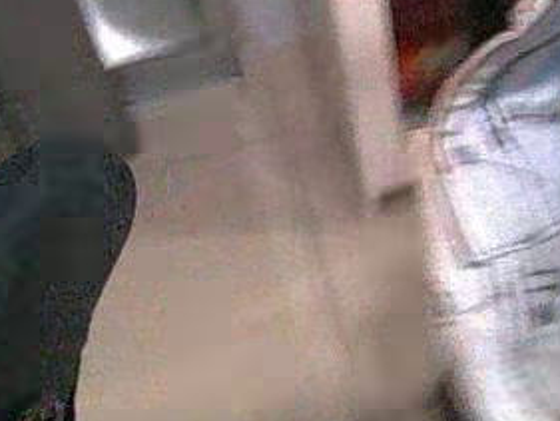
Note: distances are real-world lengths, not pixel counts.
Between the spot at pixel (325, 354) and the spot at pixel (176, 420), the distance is 186mm.
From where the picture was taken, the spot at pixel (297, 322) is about 1012mm away.
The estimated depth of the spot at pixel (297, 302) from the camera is 1032mm.
